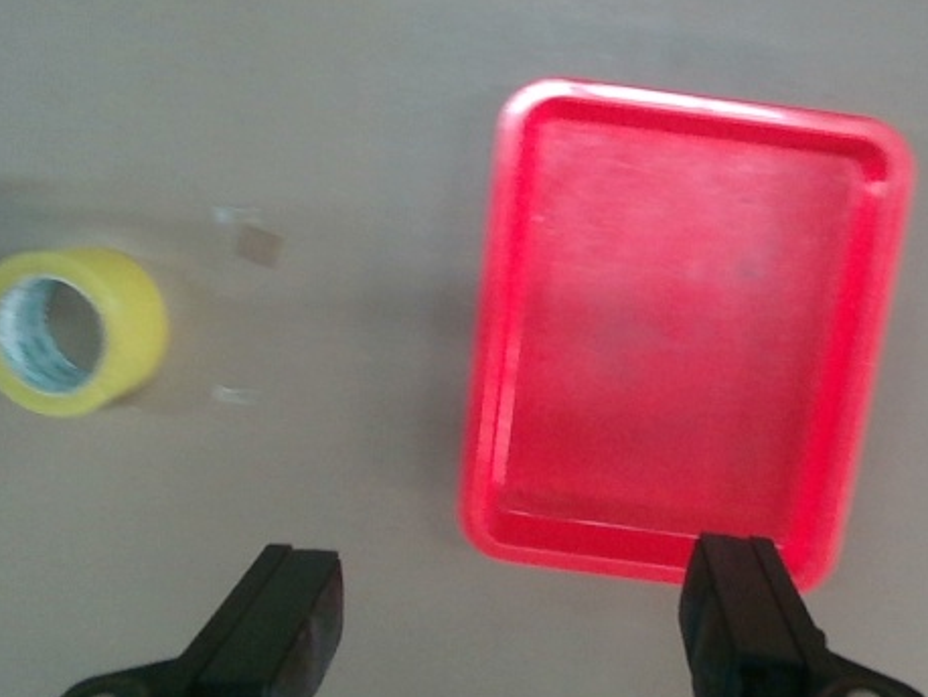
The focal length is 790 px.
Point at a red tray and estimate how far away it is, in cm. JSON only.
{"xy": [685, 323], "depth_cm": 54.7}
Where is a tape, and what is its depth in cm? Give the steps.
Pixel: (112, 351)
Edge pixels: (68, 248), (68, 416)
Span in pixels = 416 − 248 = 168 px
True span ≈ 11.4 cm
Depth = focal length × true span / span in pixels = 790 × 11.4 / 168 = 53.6 cm
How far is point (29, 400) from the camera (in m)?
0.526
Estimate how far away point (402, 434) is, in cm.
57.1
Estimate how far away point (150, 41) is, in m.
0.527
